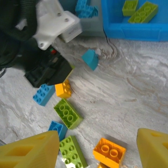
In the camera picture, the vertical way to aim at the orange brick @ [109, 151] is down.
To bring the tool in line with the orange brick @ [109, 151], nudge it right.
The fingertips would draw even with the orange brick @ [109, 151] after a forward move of 92 millimetres.
